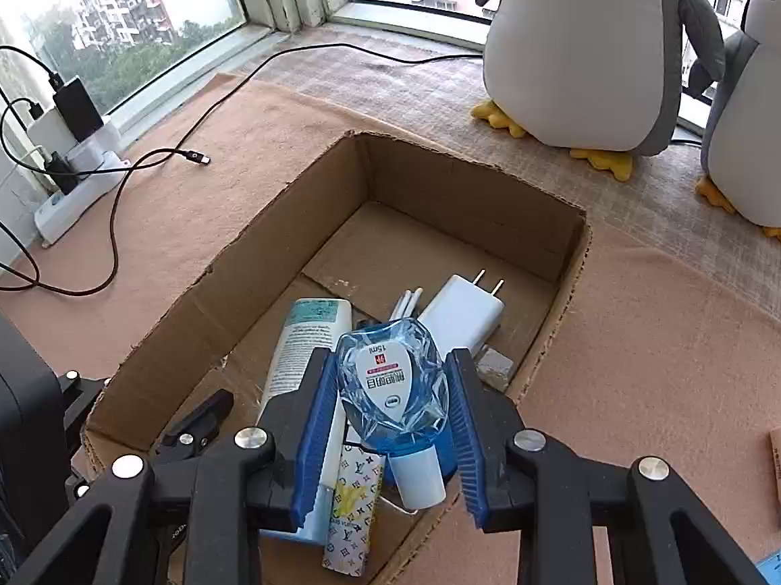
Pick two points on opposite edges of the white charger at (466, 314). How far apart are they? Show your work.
Real span ≈ 3.6 cm
Edge pixels: (438, 293), (490, 333)
Span in pixels = √((490 - 438)² + (333 - 293)²) = 66 px
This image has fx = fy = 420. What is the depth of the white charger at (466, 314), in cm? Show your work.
Distance = focal length · real span / span in pixels = 420 · 3.6 / 66 = 22.9 cm
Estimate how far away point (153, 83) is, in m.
0.467
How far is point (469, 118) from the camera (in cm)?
36.6
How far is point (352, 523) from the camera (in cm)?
16.5
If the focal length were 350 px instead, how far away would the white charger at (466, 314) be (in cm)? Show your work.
Distance = focal length · real span / span in pixels = 350 · 3.6 / 66 = 19.1 cm
